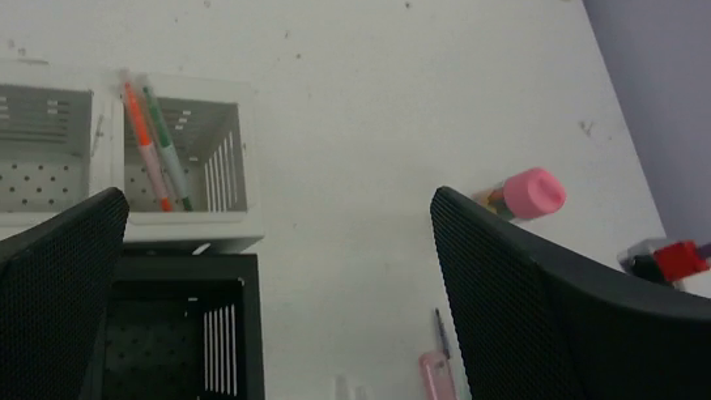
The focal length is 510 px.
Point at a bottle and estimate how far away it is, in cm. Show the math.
Pixel: (522, 194)
Opposite edges: (510, 176), (529, 220)
Size in pixels = √((529 − 510)² + (220 − 176)²) = 48 px
Actual size ≈ 4.1 cm
Distance = focal length × actual size ÷ size in pixels = 510 × 4.1 ÷ 48 = 43.6 cm
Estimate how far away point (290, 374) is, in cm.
41.7
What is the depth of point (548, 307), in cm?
8.7
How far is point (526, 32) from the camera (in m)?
0.733
